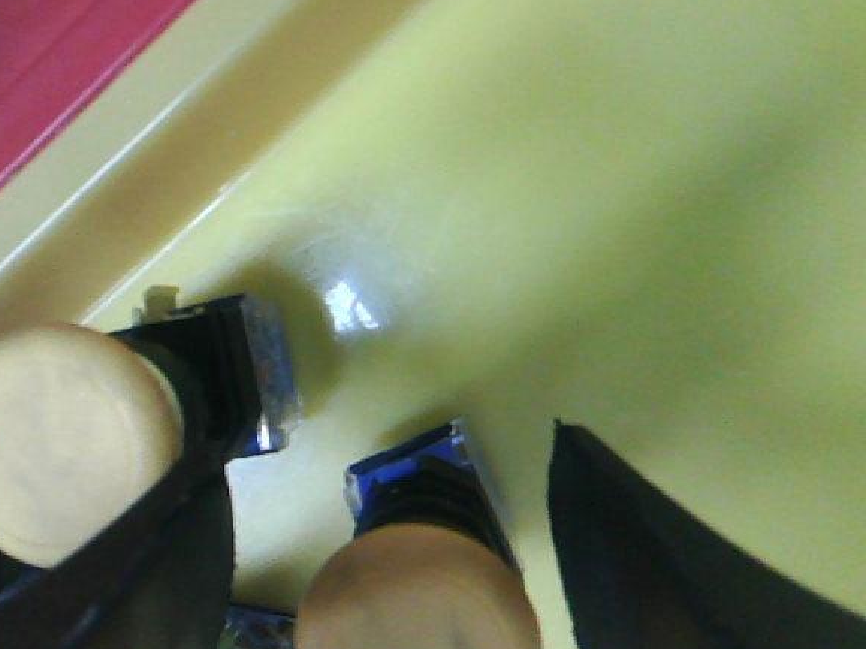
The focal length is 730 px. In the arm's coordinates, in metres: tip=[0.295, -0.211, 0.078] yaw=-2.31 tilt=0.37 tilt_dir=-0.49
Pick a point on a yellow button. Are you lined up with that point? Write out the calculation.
Yellow button: at (418, 577)
Going straight down, the gripper lands at: (425, 418)
Error right in the picture ≈ 0.003 m
Error up in the picture ≈ -0.011 m
Picture right, in the arm's axes = (cos(yaw), sin(yaw)) = (cos(-2.31), sin(-2.31)) = (-0.674, -0.739)
Picture up, in the arm's axes = (-sin(yaw), cos(yaw)) = (0.739, -0.674)
Move = error right × picture right + error up × picture up = 0.003 × (-0.674, -0.739) + (-0.011) × (0.739, -0.674) = (-0.010, 0.005) m
New position = tip + move = (0.295, -0.211) + (-0.010, 0.005) = (0.285, -0.206) m
Distance to move = √((-0.010)² + 0.005²) = 0.011 m
Lined up (within 0.02 m)? 0.011 < 0.02, so yes
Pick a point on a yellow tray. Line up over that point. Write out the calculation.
Yellow tray: at (582, 172)
Going straight down, the gripper lands at: (425, 418)
Error right in the picture ≈ 0.039 m
Error up in the picture ≈ 0.058 m
Picture right, in the arm's axes = (cos(yaw), sin(yaw)) = (cos(-2.31), sin(-2.31)) = (-0.674, -0.739)
Picture up, in the arm's axes = (-sin(yaw), cos(yaw)) = (0.739, -0.674)
Move = error right × picture right + error up × picture up = 0.039 × (-0.674, -0.739) + 0.058 × (0.739, -0.674) = (0.017, -0.068) m
New position = tip + move = (0.295, -0.211) + (0.017, -0.068) = (0.312, -0.279) m
Distance to move = √(0.017² + (-0.068)²) = 0.070 m
Lined up before the move (within 0.02 m)? 0.070 ≥ 0.02, so no
